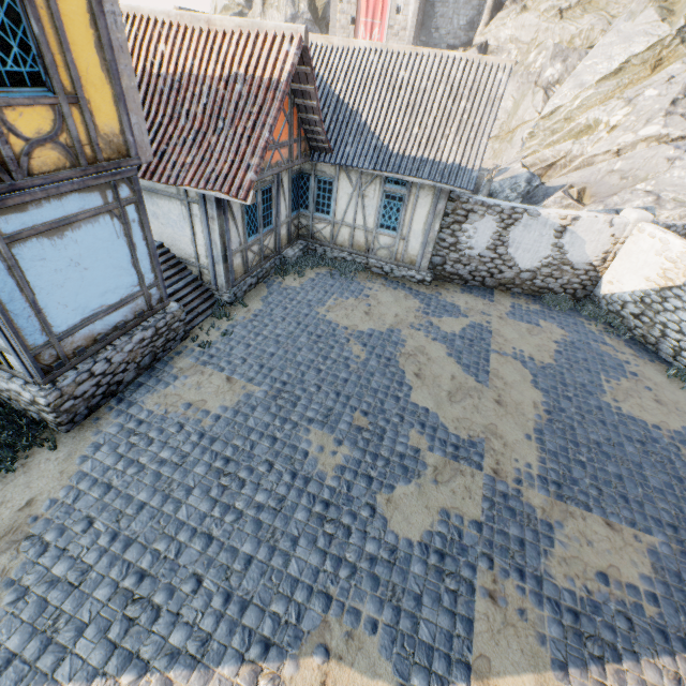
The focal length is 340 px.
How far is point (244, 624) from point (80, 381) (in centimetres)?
499

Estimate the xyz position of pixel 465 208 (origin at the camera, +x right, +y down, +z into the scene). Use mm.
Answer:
(3958, -4339, 11062)

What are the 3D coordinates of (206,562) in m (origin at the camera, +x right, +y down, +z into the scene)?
(-2.02, 3.24, 5.07)

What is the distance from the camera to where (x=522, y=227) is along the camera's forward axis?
1130cm

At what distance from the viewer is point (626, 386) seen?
9242 millimetres

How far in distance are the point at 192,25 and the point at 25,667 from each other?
39.4ft

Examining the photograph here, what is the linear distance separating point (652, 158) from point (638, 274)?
8.33 metres

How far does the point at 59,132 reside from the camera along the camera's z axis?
513 cm

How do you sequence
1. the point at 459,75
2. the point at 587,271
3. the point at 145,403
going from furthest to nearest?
the point at 587,271 > the point at 459,75 > the point at 145,403

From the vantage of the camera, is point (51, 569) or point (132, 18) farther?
point (132, 18)

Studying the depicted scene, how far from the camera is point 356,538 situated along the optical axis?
5551 mm

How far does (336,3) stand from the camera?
34.7m

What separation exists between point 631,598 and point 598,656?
3.87ft

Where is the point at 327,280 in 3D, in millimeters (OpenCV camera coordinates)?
(-540, -2179, 11922)

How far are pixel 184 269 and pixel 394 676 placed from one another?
32.3 ft

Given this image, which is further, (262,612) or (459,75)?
(459,75)

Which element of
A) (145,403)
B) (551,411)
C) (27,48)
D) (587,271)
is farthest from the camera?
(587,271)

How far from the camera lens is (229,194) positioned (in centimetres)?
754

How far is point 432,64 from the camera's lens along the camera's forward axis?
10.4 meters

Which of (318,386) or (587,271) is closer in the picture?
(318,386)

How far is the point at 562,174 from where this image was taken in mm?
18969

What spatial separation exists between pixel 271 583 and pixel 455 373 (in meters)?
6.18

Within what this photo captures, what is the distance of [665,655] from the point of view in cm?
481
